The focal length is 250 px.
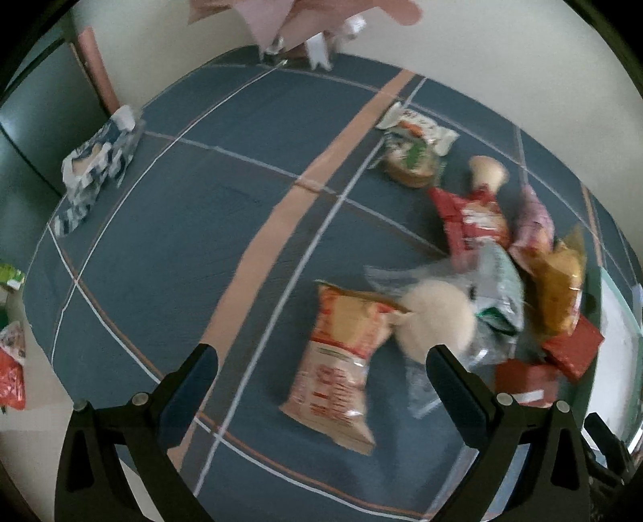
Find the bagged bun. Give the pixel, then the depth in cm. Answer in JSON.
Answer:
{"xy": [438, 321], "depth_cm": 14.0}

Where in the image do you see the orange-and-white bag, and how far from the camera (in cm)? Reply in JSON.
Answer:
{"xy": [342, 361], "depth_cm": 12.2}

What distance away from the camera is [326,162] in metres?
0.225

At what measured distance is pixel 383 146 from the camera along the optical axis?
0.236 metres

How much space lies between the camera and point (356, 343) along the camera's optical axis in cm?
12.6

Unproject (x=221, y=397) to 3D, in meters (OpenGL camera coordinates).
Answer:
(-0.070, -0.087, -0.151)

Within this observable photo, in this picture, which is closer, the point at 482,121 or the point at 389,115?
the point at 389,115

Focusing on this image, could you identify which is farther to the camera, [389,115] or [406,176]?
[389,115]

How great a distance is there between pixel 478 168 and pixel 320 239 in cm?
18.6

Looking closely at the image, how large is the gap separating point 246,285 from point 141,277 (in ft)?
0.350

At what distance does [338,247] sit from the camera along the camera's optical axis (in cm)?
19.2

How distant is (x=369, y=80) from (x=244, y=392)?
439 mm

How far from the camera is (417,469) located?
0.434ft

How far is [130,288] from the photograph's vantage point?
176mm

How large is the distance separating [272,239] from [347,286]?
0.070 metres

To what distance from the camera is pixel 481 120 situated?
280 mm

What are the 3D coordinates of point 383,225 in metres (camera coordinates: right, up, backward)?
(0.053, 0.043, -0.201)

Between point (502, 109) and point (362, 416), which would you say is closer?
point (362, 416)

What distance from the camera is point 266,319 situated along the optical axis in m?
0.172
